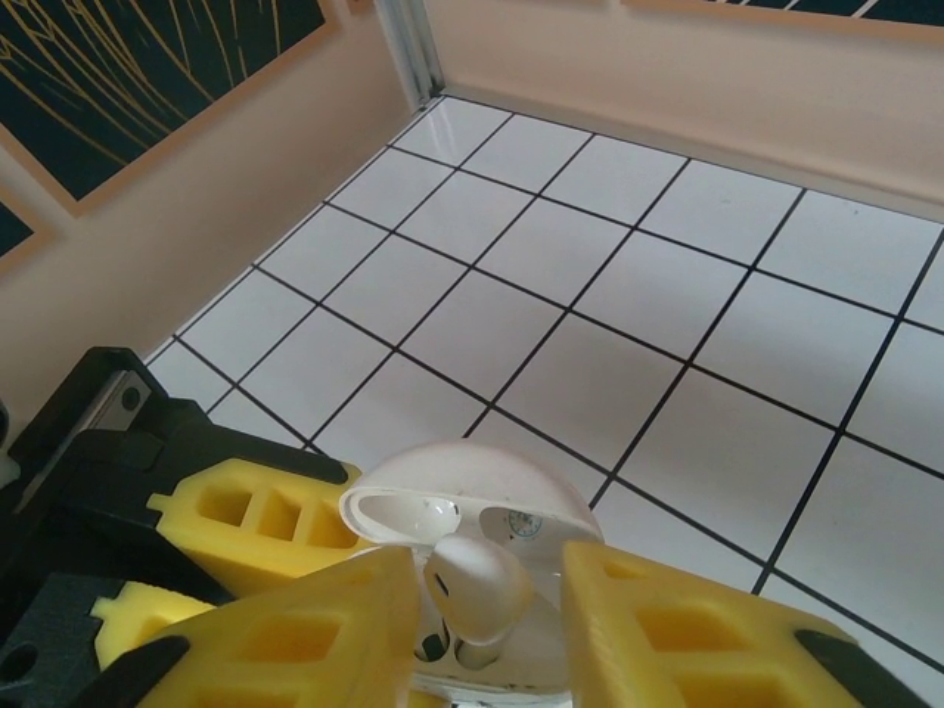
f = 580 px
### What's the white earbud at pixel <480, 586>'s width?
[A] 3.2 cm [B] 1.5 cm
[B]

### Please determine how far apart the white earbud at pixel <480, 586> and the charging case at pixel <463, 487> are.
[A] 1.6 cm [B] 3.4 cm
[A]

